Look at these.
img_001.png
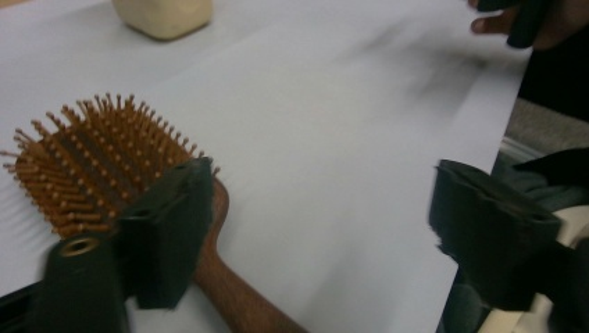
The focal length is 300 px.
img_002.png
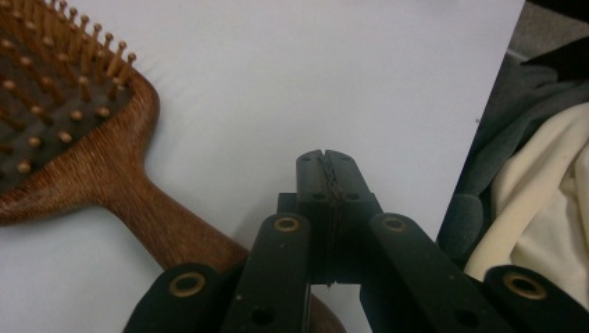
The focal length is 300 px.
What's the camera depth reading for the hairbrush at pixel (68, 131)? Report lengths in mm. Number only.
116

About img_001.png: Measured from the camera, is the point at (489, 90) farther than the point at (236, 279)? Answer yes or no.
yes

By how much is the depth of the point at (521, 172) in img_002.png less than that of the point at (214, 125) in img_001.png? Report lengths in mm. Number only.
58

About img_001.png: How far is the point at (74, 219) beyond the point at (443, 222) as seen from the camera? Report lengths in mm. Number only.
69

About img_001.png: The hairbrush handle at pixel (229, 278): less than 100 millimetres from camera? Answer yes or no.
no

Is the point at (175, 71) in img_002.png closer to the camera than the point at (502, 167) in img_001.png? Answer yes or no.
yes

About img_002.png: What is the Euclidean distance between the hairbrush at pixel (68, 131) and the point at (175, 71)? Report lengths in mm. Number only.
64

